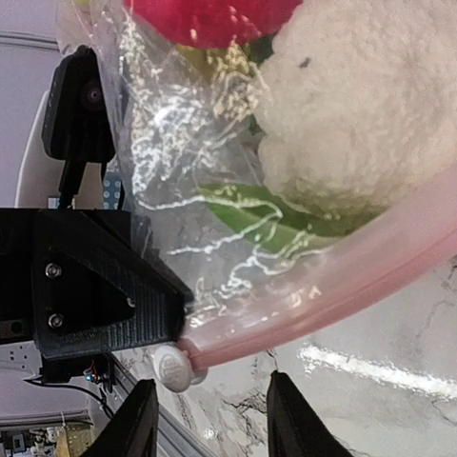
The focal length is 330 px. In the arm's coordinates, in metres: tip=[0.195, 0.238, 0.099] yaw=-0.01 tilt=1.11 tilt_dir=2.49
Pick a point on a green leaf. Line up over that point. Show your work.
Green leaf: at (287, 232)
Spot straight below the gripper: (369, 337)
Error right in the picture ≈ 0.030 m (measured parallel to the ground, though from here the point appears left of the landing spot)
Error up in the picture ≈ 0.047 m
Picture right, in the arm's axes = (cos(yaw), sin(yaw)) = (cos(-0.01), sin(-0.01)) = (1.000, -0.010)
Picture up, in the arm's axes = (-sin(yaw), cos(yaw)) = (0.010, 1.000)
Move = error right × picture right + error up × picture up = 0.030 × (1.000, -0.010) + 0.047 × (0.010, 1.000) = (0.030, 0.047) m
Goal = tip + move = (0.195, 0.238) + (0.030, 0.047) = (0.225, 0.285) m
Length of the move = √(0.030² + 0.047²) = 0.056 m
Lined up already (within 0.02 m)? 0.056 ≥ 0.02, so no
